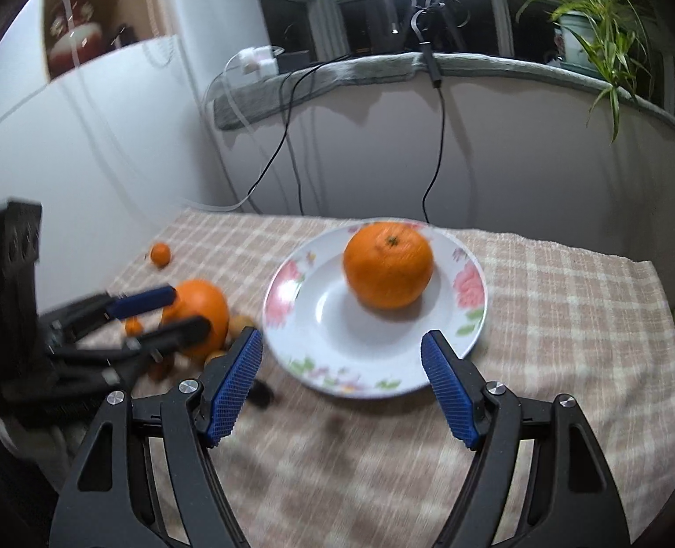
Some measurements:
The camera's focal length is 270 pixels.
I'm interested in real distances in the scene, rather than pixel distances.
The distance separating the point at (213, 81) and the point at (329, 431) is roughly 0.682 metres.
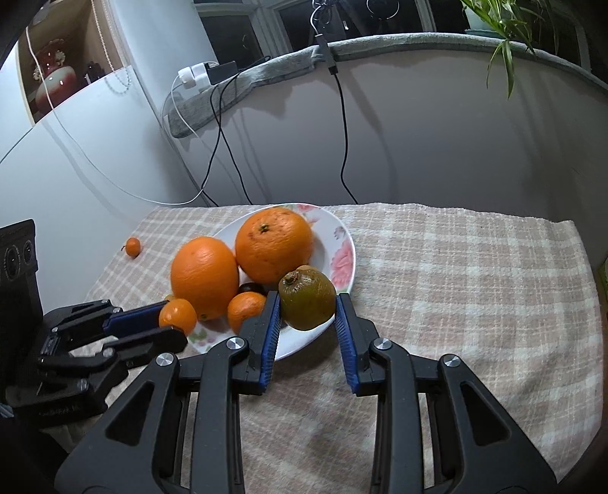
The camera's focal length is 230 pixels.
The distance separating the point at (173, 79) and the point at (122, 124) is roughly 0.207 metres.
